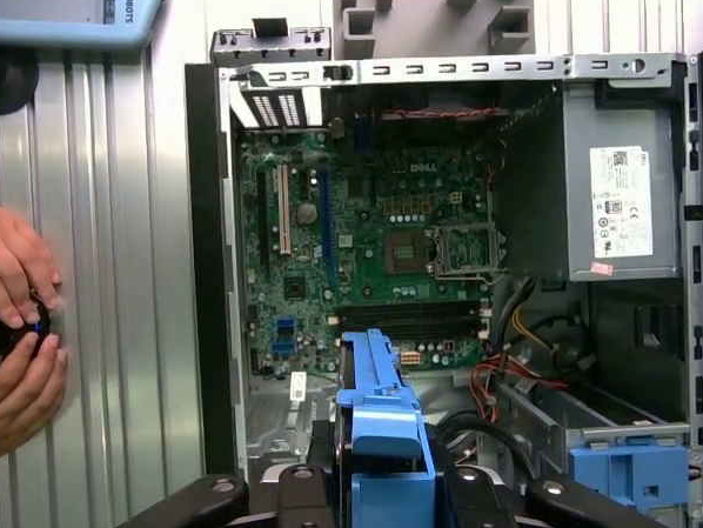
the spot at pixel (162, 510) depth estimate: 9.4cm
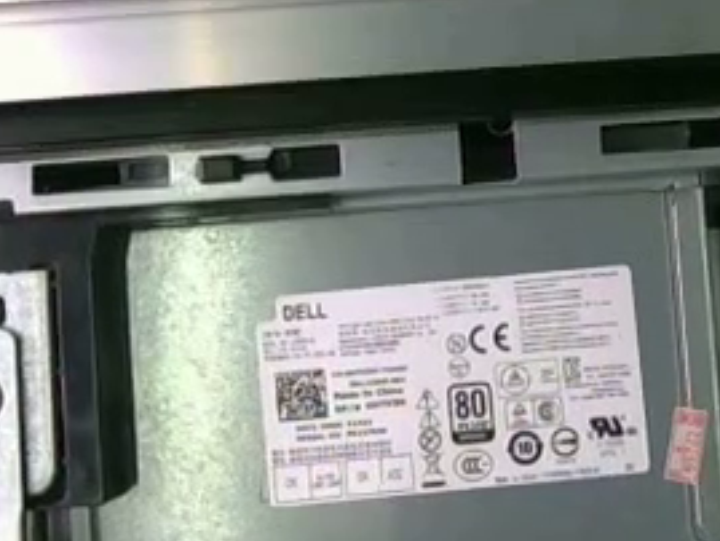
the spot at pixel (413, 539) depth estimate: 21.6cm
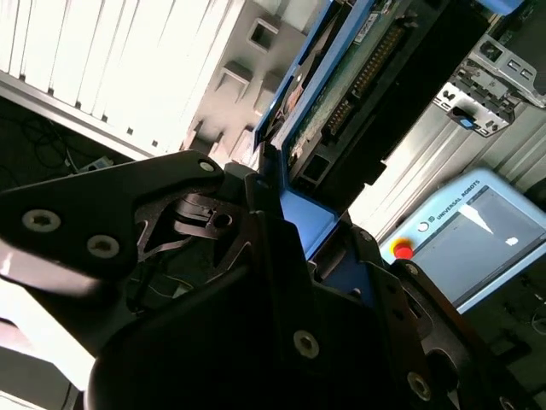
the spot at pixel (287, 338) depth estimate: 6.6cm
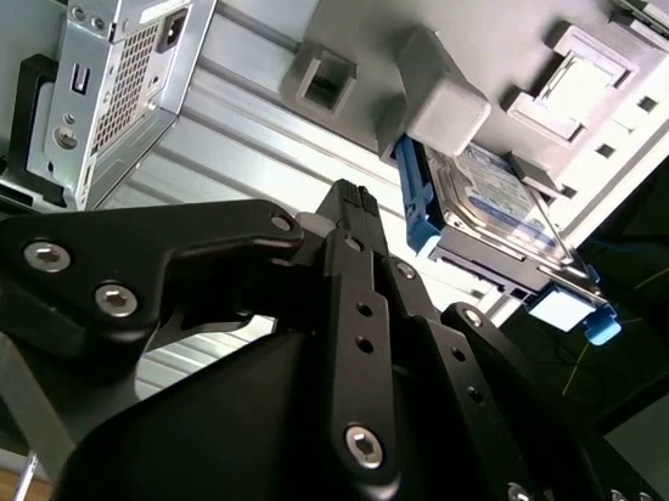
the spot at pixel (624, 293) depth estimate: 143.7cm
